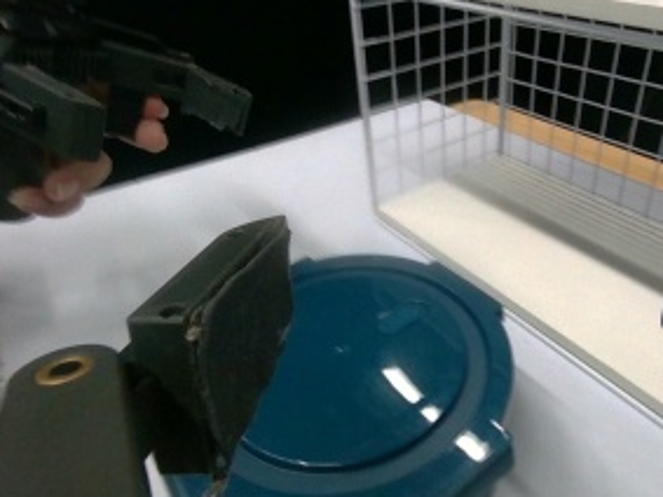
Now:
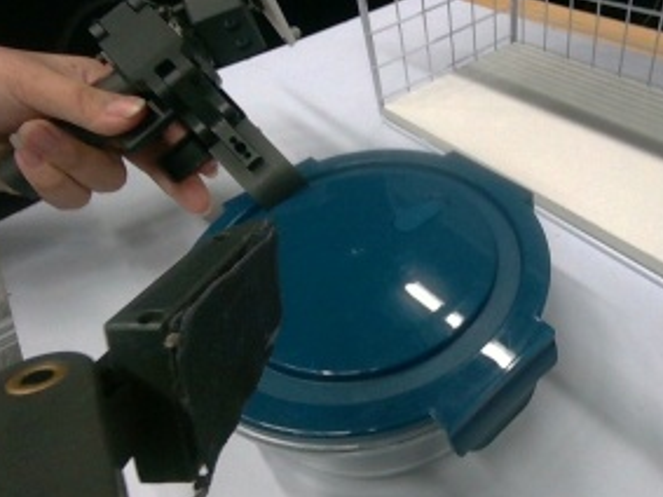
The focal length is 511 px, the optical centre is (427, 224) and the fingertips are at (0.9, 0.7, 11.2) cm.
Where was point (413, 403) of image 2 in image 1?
out of view
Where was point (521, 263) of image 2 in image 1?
[487, 371]
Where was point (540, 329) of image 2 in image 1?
[499, 435]
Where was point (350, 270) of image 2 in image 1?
[334, 366]
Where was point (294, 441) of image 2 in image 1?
out of view
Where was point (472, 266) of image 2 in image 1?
[444, 367]
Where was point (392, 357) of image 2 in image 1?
[365, 451]
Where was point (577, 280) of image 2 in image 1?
[543, 386]
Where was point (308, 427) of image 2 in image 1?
out of view
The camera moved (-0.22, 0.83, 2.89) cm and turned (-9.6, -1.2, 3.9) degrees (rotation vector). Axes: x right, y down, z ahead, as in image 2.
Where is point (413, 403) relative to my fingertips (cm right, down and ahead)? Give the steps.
Same point in image 1: out of view, so can't triangulate
Depth: about 15.1 cm
Right of the camera = (x - centre x) * depth / focal length = (413 - 427) * 15.1 / 511 = -0.4 cm
Down from the camera = (y - centre y) * depth / focal length = (403 - 224) * 15.1 / 511 = 5.3 cm
Offset = (right, down, depth) - fingertips = (-0.4, 5.3, 15.1) - (0.9, 0.7, 11.2) = (-1.3, 4.6, 3.9) cm
If I closed now, would that point be between the fingertips? no
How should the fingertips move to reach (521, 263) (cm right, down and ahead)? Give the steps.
Same point in image 1: (487, 371)
Lens distortion: small, but the parallax is too slight for a reliable depth
Depth: about 19.1 cm
Right of the camera = (x - centre x) * depth / focal length = (521 - 427) * 19.1 / 511 = 3.5 cm
Down from the camera = (y - centre y) * depth / focal length = (263 - 224) * 19.1 / 511 = 1.5 cm
Offset = (right, down, depth) - fingertips = (3.5, 1.5, 19.1) - (0.9, 0.7, 11.2) = (2.6, 0.8, 7.9) cm
If I closed now, would that point be between the fingertips? no
